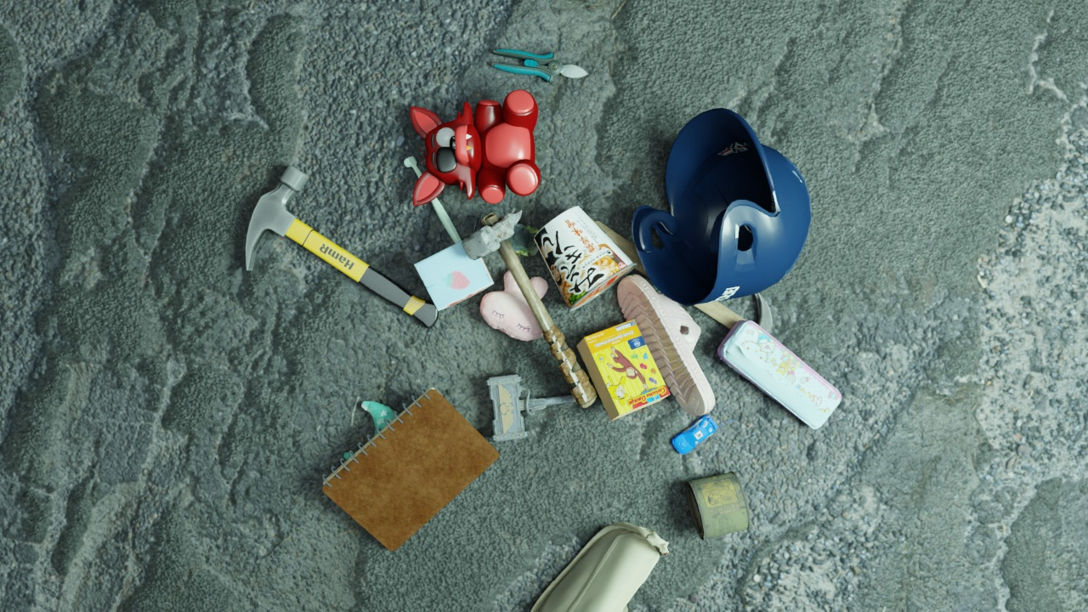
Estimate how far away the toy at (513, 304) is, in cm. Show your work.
Opposite edges: (510, 272), (511, 337)
True size ≈ 10.0 cm
Apparent size = √((511 − 510)² + (337 − 272)²) = 65 px
Focal length ≈ 780 px
Distance from the camera = focal length × true size / apparent size = 780 × 10.0 / 65 = 120.0 cm
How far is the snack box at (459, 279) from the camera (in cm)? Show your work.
Opposite edges: (426, 289), (483, 260)
True size ≈ 9.7 cm
Apparent size = √((483 − 426)² + (289 − 260)²) = 64 px
Distance from the camera = focal length × true size / apparent size = 780 × 9.7 / 64 = 118.2 cm
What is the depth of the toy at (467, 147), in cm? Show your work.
Opposite edges: (410, 117), (537, 117)
True size ≈ 19.0 cm
Apparent size = 537 − 410 = 127 px
Distance from the camera = focal length × true size / apparent size = 780 × 19.0 / 127 = 116.7 cm
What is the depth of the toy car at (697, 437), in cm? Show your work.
Opposite edges: (674, 449), (714, 420)
True size ≈ 7.6 cm
Apparent size = √((714 − 674)² + (449 − 420)²) = 49 px
Distance from the camera = focal length × true size / apparent size = 780 × 7.6 / 49 = 121.0 cm
